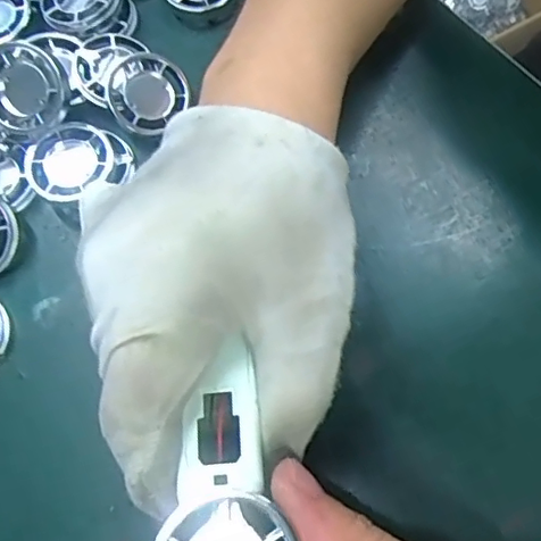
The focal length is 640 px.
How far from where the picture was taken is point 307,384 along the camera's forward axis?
0.620ft

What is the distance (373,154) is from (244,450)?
0.17m

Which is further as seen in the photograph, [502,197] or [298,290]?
[502,197]

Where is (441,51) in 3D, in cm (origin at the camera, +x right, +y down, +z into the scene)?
(8.8, -11.2, 32.1)

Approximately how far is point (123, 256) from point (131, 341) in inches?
0.90

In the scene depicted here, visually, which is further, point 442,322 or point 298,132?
point 442,322

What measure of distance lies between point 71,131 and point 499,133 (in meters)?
0.20

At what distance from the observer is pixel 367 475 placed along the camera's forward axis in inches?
9.96

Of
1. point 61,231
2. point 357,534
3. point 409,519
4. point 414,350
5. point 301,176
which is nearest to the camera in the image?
point 357,534

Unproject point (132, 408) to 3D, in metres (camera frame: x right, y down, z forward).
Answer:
(-0.036, 0.036, 0.171)

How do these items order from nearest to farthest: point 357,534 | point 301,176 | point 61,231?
point 357,534 < point 301,176 < point 61,231

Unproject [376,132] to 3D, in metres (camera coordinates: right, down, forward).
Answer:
(0.051, -0.067, 0.305)

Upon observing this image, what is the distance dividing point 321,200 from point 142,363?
0.237ft

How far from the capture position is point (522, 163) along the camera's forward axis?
0.978ft

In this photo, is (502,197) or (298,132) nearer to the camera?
(298,132)

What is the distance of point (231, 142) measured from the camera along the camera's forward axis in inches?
7.73

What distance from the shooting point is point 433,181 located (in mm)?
294

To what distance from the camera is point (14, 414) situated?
0.28 metres

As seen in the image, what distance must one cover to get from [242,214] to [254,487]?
7.5 centimetres

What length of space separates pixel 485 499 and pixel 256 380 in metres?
0.12

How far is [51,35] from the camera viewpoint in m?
0.31

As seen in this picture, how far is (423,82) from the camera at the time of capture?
0.32 m

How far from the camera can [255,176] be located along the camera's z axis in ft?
0.62
